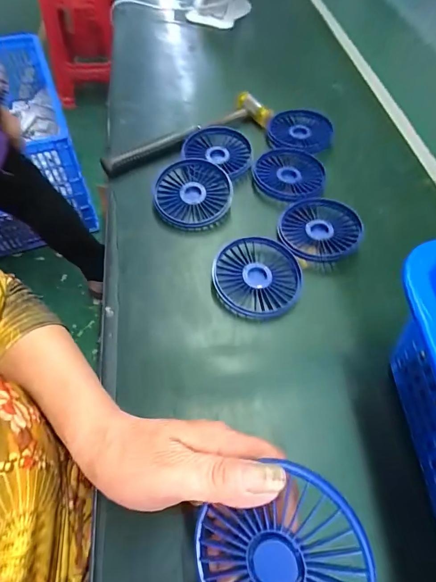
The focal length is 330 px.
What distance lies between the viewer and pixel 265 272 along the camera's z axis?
33.8 centimetres

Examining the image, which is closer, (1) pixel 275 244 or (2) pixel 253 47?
(1) pixel 275 244

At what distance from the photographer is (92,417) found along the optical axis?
0.205 meters

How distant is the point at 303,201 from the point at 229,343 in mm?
196

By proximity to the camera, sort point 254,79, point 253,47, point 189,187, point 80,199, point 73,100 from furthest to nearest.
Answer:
1. point 73,100
2. point 80,199
3. point 254,79
4. point 253,47
5. point 189,187

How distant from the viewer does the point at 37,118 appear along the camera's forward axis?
1.192 meters

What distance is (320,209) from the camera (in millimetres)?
389

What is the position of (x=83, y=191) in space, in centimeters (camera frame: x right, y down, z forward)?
(-45.2, -33.3, 112.1)

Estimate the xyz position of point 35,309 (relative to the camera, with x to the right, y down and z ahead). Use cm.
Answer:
(-16.0, 1.6, 29.4)

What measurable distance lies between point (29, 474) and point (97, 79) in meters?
1.591

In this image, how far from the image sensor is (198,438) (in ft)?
0.601

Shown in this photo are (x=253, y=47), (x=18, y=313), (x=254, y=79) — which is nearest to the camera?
(x=18, y=313)

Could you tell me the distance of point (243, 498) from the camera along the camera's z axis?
0.535 feet

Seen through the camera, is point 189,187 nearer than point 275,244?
No

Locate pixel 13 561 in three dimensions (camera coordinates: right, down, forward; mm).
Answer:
(-106, 140, 174)

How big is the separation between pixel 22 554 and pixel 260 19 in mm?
954

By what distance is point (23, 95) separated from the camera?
120.1cm

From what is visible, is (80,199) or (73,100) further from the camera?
(73,100)

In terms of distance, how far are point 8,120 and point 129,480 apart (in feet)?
2.708

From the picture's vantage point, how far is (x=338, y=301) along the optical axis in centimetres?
32.9

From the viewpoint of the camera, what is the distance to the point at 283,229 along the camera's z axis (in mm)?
377

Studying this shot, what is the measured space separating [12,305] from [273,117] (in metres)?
0.406
